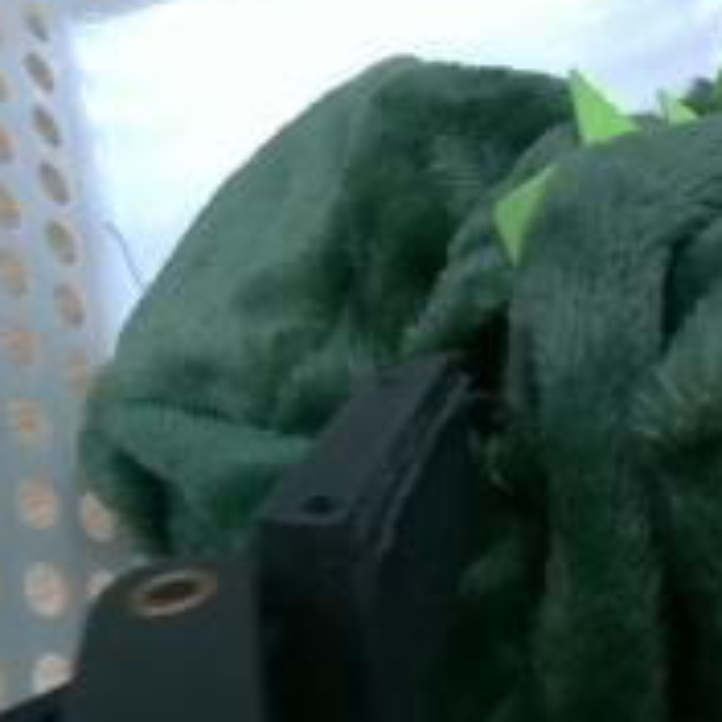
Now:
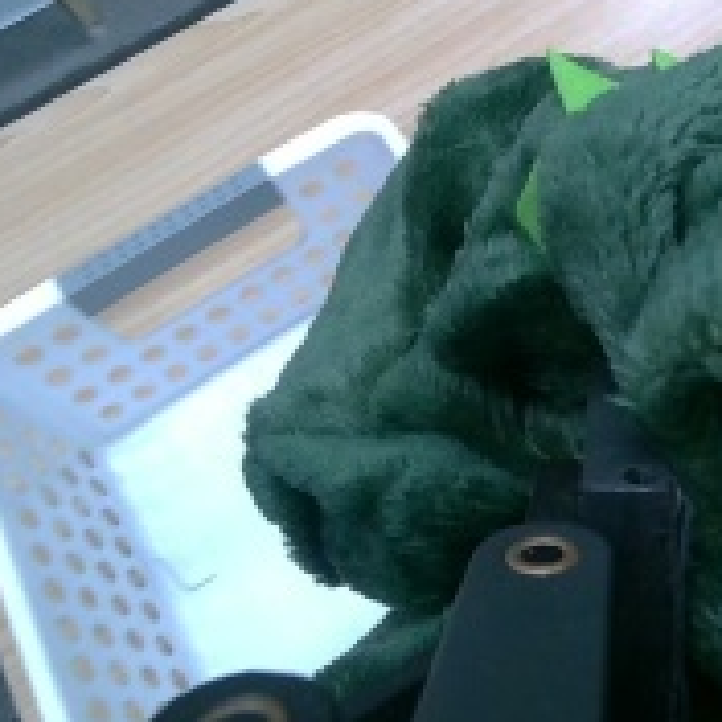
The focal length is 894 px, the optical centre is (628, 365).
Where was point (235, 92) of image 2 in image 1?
out of view
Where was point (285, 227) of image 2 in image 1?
out of view
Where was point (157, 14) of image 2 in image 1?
out of view
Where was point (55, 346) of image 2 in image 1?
out of view
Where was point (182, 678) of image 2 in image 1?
hidden
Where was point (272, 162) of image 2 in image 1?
out of view
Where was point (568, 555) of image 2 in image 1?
on the gripper
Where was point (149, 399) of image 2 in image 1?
out of view
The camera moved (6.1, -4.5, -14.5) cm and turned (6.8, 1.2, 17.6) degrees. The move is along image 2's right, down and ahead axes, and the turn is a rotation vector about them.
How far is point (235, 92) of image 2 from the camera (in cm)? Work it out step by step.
In image 1: out of view, so can't triangulate
Depth ~ 43.3 cm
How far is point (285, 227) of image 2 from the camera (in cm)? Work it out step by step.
In image 1: out of view, so can't triangulate
Depth ~ 34.0 cm
